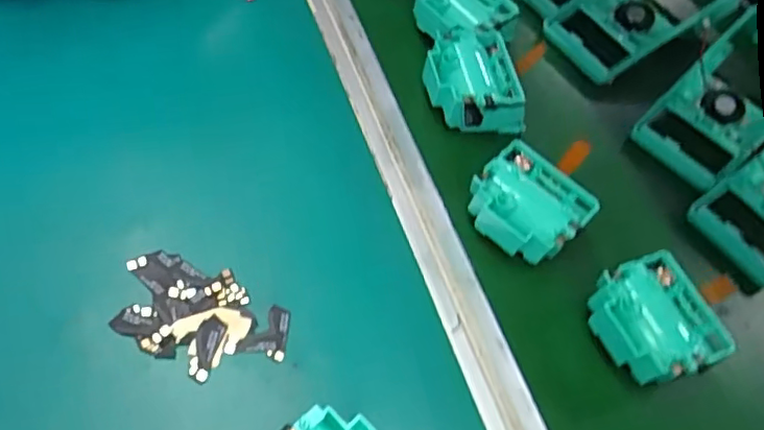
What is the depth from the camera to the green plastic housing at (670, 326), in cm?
37.6
